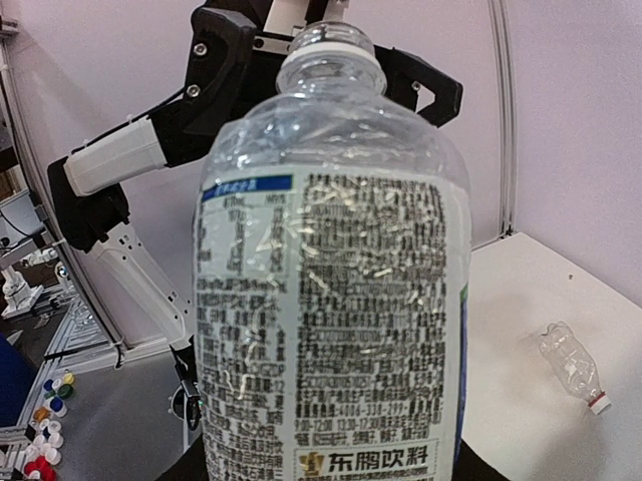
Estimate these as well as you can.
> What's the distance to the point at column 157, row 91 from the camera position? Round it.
The point at column 157, row 91 sits 52 centimeters from the camera.
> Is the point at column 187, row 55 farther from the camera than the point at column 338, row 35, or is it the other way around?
Of the pair the point at column 187, row 55 and the point at column 338, row 35, the one farther out is the point at column 187, row 55.
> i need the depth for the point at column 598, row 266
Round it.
The estimated depth of the point at column 598, row 266 from the camera is 57 centimeters.
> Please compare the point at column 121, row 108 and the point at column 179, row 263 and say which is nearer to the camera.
Depth-wise, of the point at column 121, row 108 and the point at column 179, row 263, the nearer is the point at column 121, row 108.
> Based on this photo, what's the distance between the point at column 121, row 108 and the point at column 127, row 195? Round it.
Taking depth into account, the point at column 121, row 108 and the point at column 127, row 195 are 16 centimeters apart.
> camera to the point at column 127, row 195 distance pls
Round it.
The camera is separated from the point at column 127, row 195 by 57 centimeters.
